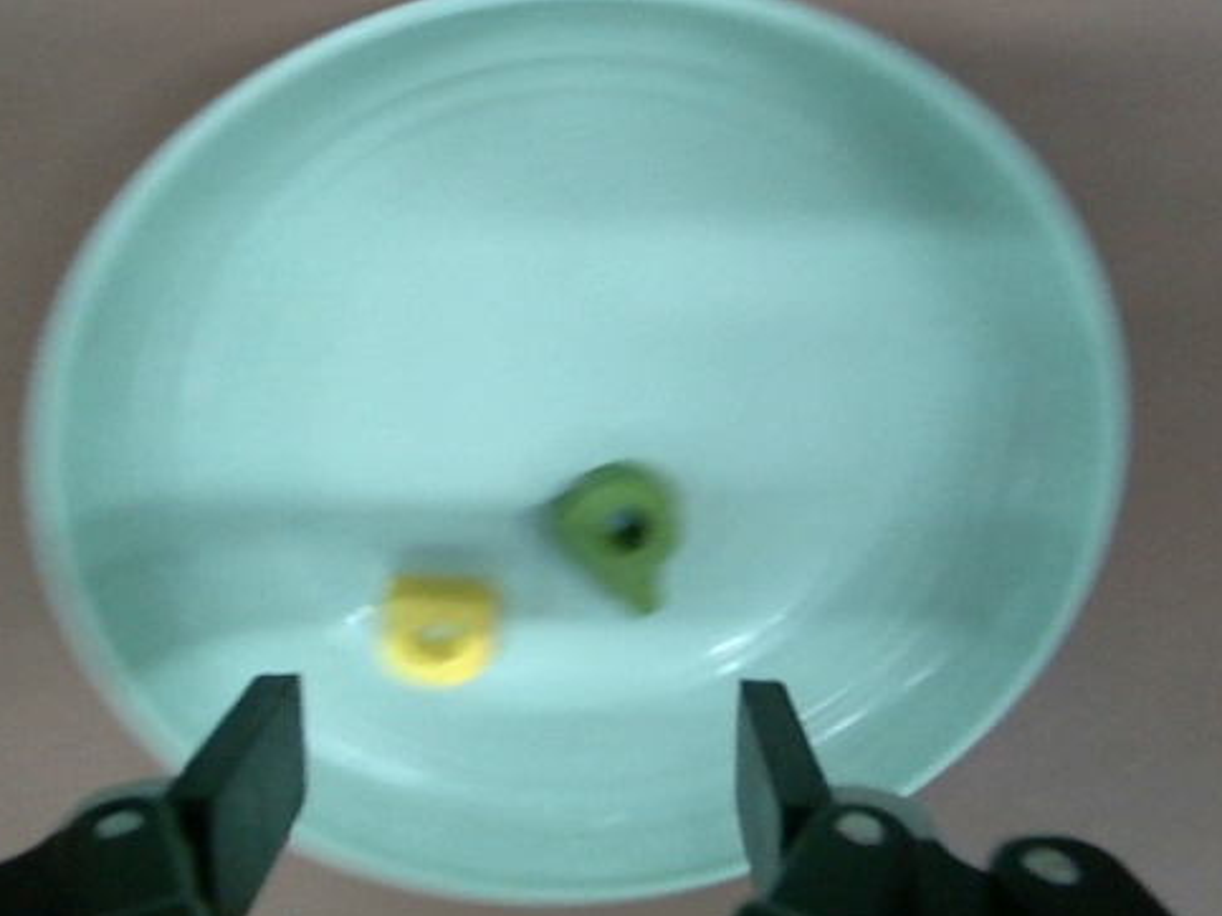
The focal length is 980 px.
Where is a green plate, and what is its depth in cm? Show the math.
Pixel: (530, 234)
Edge pixels: (87, 664), (1062, 203)
Size in the image = sqrt((1062 - 87)**2 + (664 - 203)**2) = 1078 px
Actual size ~ 19.6 cm
Distance from the camera = focal length * actual size / size in the image = 980 * 19.6 / 1078 = 17.8 cm
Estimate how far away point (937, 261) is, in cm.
18.2
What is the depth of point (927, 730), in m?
0.22
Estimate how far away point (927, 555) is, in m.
0.21
